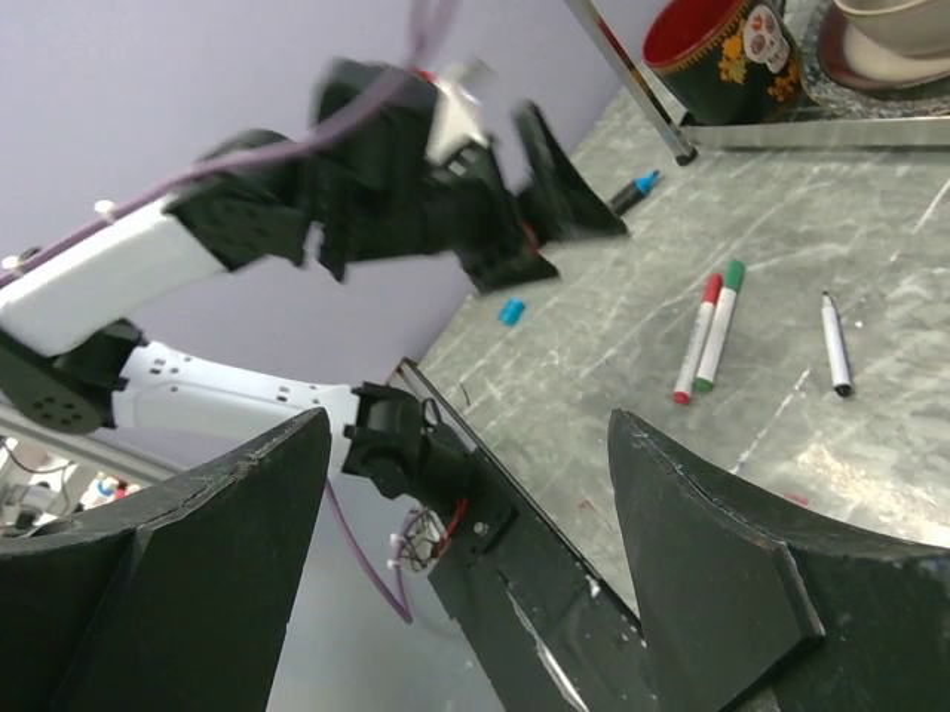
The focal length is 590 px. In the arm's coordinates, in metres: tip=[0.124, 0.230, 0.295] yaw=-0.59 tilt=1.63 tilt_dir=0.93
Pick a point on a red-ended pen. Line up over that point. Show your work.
Red-ended pen: pixel (704, 319)
Where the gripper would land: (884, 673)
Offset right in the picture: about -0.021 m
Offset up in the picture: about 0.279 m
Picture right, in the arm's axes = (cos(yaw), sin(yaw)) = (cos(-0.59), sin(-0.59)) = (0.831, -0.556)
Picture up, in the arm's axes = (-sin(yaw), cos(yaw)) = (0.556, 0.831)
Move = offset right * picture right + offset up * picture up = -0.021 * (0.831, -0.556) + 0.279 * (0.556, 0.831) = (0.138, 0.244) m
New position = tip + move = (0.124, 0.230) + (0.138, 0.244) = (0.262, 0.474) m
Length of the move = sqrt(0.138^2 + 0.244^2) = 0.280 m
Lined up to begin with (within 0.02 m)? 0.280 >= 0.02, so no
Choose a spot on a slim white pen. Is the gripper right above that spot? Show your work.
Slim white pen: pixel (842, 386)
Where the gripper would land: (884, 673)
Offset right in the picture: about 0.048 m (measured in the arm's xy plane; from this camera angle, the point appears left of the landing spot)
Offset up in the picture: about 0.161 m
Picture right, in the arm's axes = (cos(yaw), sin(yaw)) = (cos(-0.59), sin(-0.59)) = (0.831, -0.556)
Picture up, in the arm's axes = (-sin(yaw), cos(yaw)) = (0.556, 0.831)
Move = offset right * picture right + offset up * picture up = 0.048 * (0.831, -0.556) + 0.161 * (0.556, 0.831) = (0.129, 0.107) m
New position = tip + move = (0.124, 0.230) + (0.129, 0.107) = (0.253, 0.337) m
Length of the move = sqrt(0.129^2 + 0.107^2) = 0.168 m
Lined up (within 0.02 m)? 0.168 >= 0.02, so no
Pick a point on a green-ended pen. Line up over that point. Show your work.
Green-ended pen: pixel (736, 270)
Where the gripper would land: (884, 673)
Offset right in the picture: about 0.020 m (measured in the arm's xy plane; from this camera angle, the point appears left of the landing spot)
Offset up in the picture: about 0.306 m
Picture right, in the arm's axes = (cos(yaw), sin(yaw)) = (cos(-0.59), sin(-0.59)) = (0.831, -0.556)
Picture up, in the arm's axes = (-sin(yaw), cos(yaw)) = (0.556, 0.831)
Move = offset right * picture right + offset up * picture up = 0.020 * (0.831, -0.556) + 0.306 * (0.556, 0.831) = (0.187, 0.243) m
New position = tip + move = (0.124, 0.230) + (0.187, 0.243) = (0.311, 0.473) m
Length of the move = sqrt(0.187^2 + 0.243^2) = 0.307 m
Lined up to begin with (within 0.02 m)? 0.307 >= 0.02, so no
